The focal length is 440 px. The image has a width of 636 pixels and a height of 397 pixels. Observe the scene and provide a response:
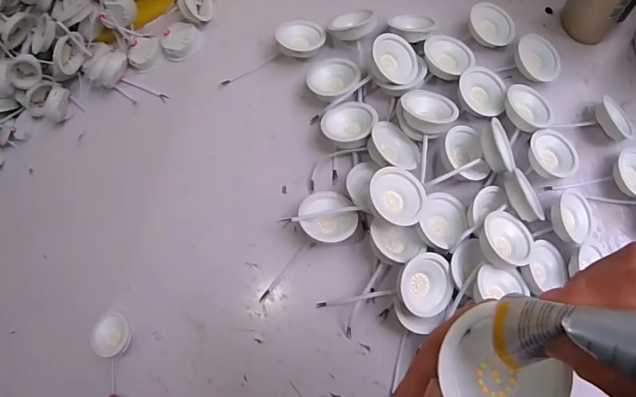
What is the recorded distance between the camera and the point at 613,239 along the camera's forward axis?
0.492 meters

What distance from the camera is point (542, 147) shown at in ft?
1.664

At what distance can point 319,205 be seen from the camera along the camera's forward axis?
531mm

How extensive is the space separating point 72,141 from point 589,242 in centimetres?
81.4

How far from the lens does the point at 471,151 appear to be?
53.8 centimetres

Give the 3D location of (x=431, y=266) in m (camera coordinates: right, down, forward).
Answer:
(0.127, 0.077, 0.477)

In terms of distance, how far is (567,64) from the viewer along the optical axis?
54.7cm

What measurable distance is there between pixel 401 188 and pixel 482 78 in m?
0.202

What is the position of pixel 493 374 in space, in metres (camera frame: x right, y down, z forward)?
(0.088, 0.091, 0.196)

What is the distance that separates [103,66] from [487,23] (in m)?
0.598

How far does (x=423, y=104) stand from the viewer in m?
0.523

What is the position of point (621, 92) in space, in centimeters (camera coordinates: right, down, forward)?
(45.0, -16.7, 52.4)

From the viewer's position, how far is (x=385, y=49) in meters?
0.543

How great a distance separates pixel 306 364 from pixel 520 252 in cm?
30.2

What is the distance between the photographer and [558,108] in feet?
1.743

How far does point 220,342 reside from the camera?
0.563 metres
